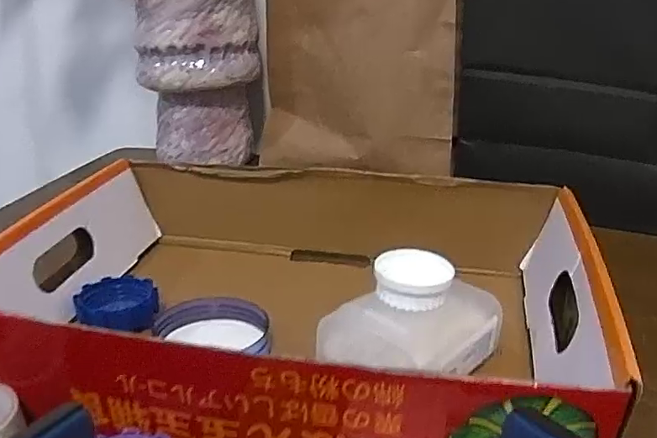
**Measure the width of the white cap located at column 412, row 279 from the image. (Unit: cm) Just the number.**
4.0

**Could you estimate how far the white cap located at column 412, row 279 is from the camera? (Unit: cm) Just the number.**
31.1

**Work out how far the white jar located at column 422, row 321 is from the camera's viewpoint. (Unit: cm) Just the number.**
30.6

**Taking depth into account, what's the distance between the white jar located at column 422, row 321 and the white cap located at column 412, row 279? (Unit: cm) Just the number.**
2.2

